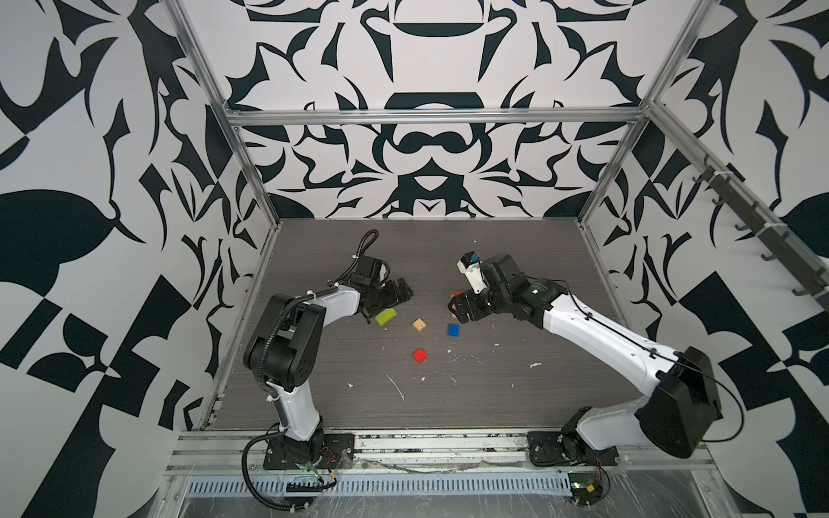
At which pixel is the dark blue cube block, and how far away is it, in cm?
(455, 330), 94.9 cm
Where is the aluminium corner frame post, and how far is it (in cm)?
(263, 192), 116.7 cm
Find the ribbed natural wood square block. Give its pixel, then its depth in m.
(419, 324), 0.949 m
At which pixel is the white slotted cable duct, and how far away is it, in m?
(481, 483), 0.716 m
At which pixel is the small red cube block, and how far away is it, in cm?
(419, 355), 89.6 cm
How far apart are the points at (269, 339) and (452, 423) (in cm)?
54.2
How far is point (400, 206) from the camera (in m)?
1.24
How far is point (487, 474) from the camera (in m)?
0.73
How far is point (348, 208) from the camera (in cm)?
124.5
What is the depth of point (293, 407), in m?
0.56
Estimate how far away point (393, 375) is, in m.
0.87
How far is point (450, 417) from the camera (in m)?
0.81
